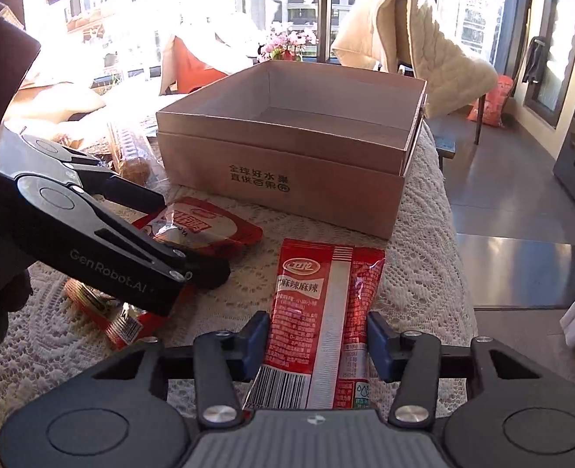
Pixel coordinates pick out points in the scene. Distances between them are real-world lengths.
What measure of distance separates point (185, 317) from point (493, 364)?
0.16 m

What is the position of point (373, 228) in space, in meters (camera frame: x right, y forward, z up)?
(0.058, 0.215, 0.004)

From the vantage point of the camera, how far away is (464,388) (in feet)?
0.44

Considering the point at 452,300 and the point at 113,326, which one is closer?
the point at 113,326

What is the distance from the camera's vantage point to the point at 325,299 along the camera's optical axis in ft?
0.47

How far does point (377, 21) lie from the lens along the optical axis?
3.848 feet

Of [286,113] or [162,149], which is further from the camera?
[286,113]

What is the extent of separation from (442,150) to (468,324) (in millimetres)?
975

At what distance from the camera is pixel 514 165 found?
4.478ft

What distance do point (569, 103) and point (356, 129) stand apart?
5.673ft

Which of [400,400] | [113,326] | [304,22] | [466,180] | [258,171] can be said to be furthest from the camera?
[304,22]

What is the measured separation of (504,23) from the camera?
5.153ft

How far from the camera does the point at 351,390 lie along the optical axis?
0.371ft

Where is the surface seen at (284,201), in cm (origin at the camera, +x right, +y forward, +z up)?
(-0.2, 23.6, 2.3)

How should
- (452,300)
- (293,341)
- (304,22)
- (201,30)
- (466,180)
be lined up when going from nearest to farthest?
(293,341) < (452,300) < (466,180) < (201,30) < (304,22)

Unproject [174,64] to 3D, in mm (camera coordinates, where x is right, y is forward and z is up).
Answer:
(-648, 1570, 941)

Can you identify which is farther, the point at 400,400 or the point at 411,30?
the point at 411,30

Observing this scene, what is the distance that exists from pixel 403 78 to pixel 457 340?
27.7 centimetres

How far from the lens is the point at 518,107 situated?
1675 millimetres

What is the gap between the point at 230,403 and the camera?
0.06m

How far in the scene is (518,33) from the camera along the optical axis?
4.787 feet

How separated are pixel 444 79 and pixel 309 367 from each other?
4.958ft

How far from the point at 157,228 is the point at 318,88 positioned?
259mm
